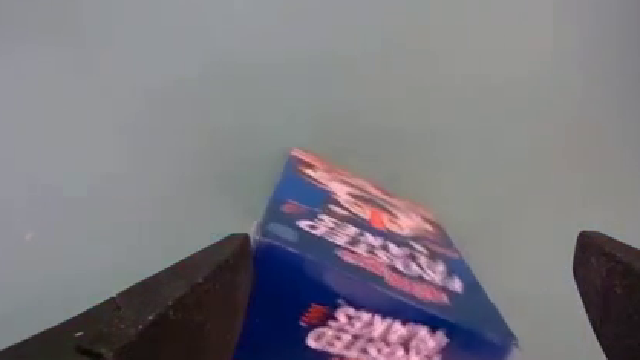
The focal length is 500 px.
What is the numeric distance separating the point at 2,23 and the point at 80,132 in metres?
0.05

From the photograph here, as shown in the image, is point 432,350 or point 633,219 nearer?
point 432,350

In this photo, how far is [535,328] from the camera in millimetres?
255

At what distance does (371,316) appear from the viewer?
0.357ft

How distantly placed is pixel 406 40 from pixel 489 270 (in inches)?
4.82

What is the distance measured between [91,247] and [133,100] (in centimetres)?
7.4

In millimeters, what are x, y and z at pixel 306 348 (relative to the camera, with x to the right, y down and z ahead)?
(-3, 37, 110)

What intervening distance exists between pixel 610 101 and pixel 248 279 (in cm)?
20.8

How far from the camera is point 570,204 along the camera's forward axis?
239 millimetres

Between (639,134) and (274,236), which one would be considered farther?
(639,134)

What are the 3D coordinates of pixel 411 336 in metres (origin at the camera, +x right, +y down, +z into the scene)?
(0.021, 0.035, 0.109)

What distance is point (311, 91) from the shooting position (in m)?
0.23

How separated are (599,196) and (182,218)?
0.21 meters

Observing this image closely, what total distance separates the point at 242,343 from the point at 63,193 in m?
0.17

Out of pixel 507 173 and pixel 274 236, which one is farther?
pixel 507 173

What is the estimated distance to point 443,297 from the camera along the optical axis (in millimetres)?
121

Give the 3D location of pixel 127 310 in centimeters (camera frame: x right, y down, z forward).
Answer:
(-2.7, 1.9, 7.5)

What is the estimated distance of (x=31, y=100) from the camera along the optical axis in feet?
0.77

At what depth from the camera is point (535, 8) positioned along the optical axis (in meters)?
0.22

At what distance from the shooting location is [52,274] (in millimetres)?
253

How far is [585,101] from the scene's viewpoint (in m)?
0.23
